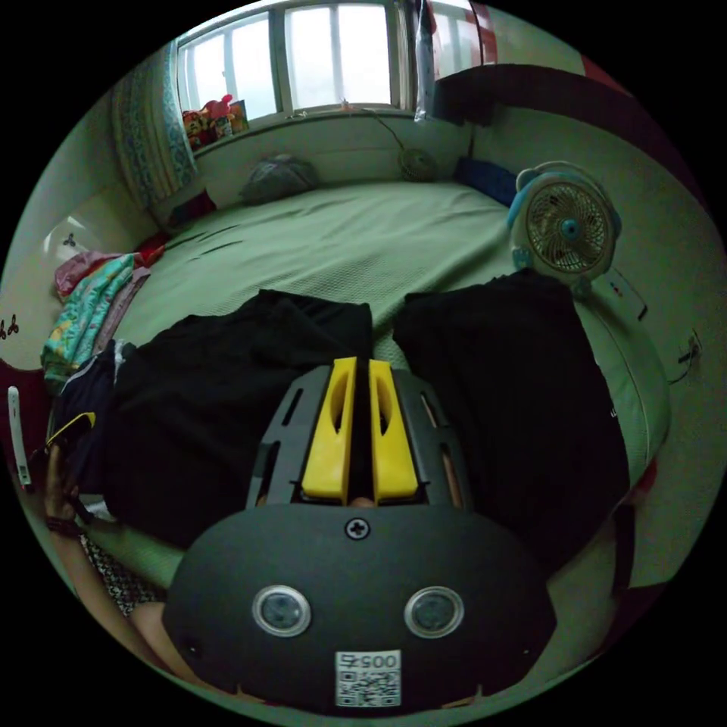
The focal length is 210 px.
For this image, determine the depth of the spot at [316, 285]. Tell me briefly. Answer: Close to 376 millimeters.
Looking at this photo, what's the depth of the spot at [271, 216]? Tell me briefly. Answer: 688 millimeters from the camera.
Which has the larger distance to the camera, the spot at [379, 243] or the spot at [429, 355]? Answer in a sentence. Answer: The spot at [379, 243] is deeper.
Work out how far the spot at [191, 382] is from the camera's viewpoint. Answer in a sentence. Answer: I'd estimate 279 millimeters.
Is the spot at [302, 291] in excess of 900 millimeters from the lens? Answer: no
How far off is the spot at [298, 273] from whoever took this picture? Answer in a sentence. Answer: I'd estimate 400 millimeters.
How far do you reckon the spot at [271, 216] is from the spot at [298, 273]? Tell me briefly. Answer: Just about 575 millimeters.
